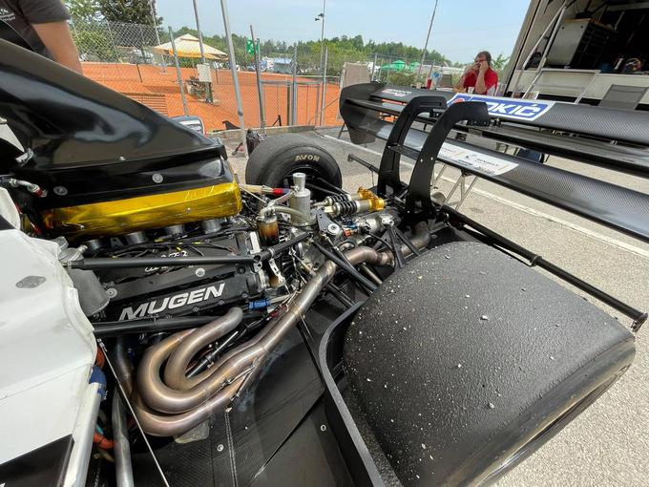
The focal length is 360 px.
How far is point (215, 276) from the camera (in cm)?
97.5
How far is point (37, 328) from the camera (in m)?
0.57
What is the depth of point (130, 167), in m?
0.92
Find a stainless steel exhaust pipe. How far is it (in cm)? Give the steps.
Position in the image: (235, 364)
Endpoints: (137, 415), (424, 223)
Size in the image = sqrt((424 - 137)^2 + (415 - 223)^2) = 345 px
Actual size ≈ 81.6 cm
Distance from the camera = focal length * actual size / size in the image = 360 * 81.6 / 345 = 85.1 cm
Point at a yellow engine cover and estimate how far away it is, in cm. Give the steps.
Position in the image: (144, 211)
Endpoints: (45, 224), (240, 198)
Size in the image = sqrt((240 - 45)^2 + (224 - 198)^2) = 197 px
Actual size ≈ 51.5 cm
Distance from the camera = focal length * actual size / size in the image = 360 * 51.5 / 197 = 94.1 cm
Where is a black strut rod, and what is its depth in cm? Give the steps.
Position in the image: (181, 260)
Endpoints: (69, 267), (309, 235)
Size in the image = sqrt((309 - 69)^2 + (267 - 235)^2) = 242 px
Actual size ≈ 54.1 cm
Distance from the camera = focal length * actual size / size in the image = 360 * 54.1 / 242 = 80.5 cm
